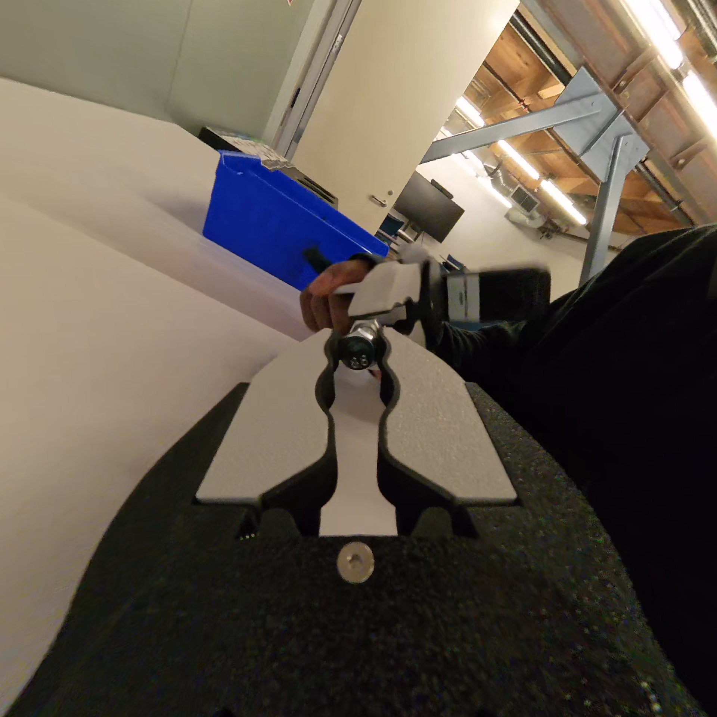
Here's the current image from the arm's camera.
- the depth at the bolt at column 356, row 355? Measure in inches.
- Around 4.9in.
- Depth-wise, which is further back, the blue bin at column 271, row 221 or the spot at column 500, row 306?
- The blue bin at column 271, row 221 lies farther out.
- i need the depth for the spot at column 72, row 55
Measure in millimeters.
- It's about 489mm away.
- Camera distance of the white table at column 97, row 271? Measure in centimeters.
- 23.0cm.
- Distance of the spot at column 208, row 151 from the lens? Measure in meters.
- 0.823m.
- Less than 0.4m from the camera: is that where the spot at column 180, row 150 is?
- no
